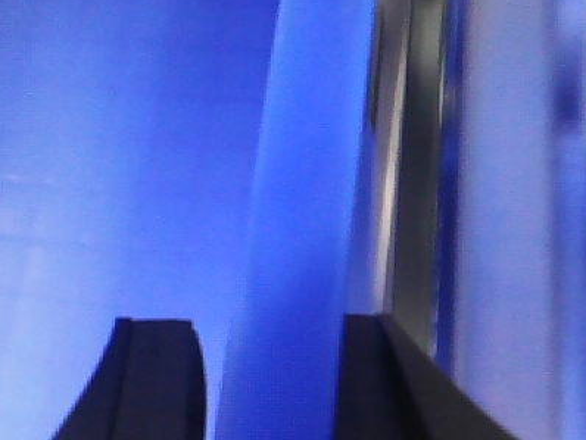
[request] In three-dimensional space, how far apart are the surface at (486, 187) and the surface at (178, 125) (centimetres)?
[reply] 13.0 centimetres
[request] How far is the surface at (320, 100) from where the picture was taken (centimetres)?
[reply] 11.3 centimetres
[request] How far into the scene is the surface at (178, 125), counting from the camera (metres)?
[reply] 0.288 metres
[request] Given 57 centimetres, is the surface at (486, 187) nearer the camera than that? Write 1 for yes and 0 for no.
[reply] 1
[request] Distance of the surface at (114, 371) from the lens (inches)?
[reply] 3.8 inches
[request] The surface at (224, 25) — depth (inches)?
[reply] 11.8 inches
